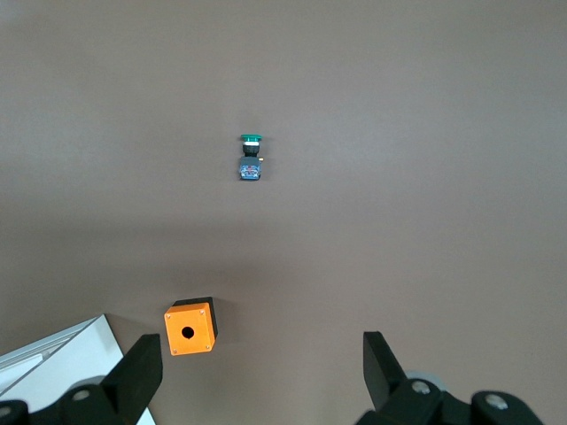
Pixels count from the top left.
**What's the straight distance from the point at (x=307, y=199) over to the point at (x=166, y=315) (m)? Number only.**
0.323

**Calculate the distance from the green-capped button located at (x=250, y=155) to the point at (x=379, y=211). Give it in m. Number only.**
0.256

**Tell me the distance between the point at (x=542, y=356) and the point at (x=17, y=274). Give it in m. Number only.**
1.025

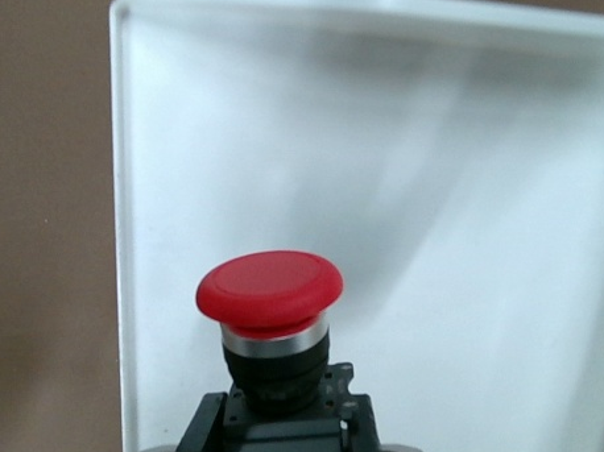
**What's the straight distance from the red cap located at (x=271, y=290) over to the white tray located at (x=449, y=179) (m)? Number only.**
0.107

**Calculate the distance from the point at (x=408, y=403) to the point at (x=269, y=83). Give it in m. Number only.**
0.162

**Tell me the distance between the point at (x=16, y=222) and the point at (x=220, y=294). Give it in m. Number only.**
0.260

